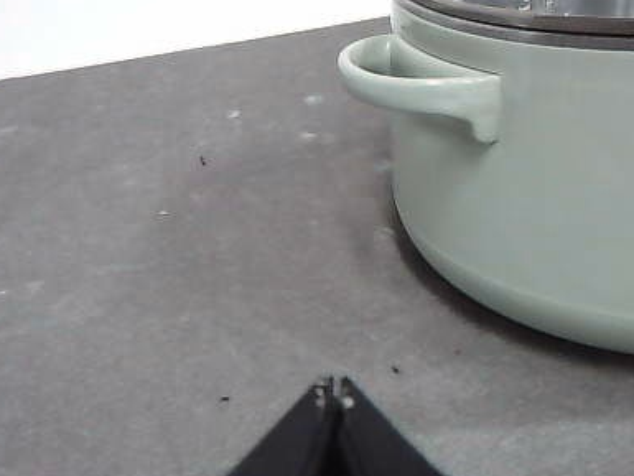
### Please report the distance between the lens and the sage-green steamer @ (618, 201). Give it in centimeters.
24.9 cm

### Which is closer: pixel (25, 453), pixel (139, 206)?
pixel (25, 453)

### Less than 100 cm from the camera: is that where pixel (51, 190) is?
yep

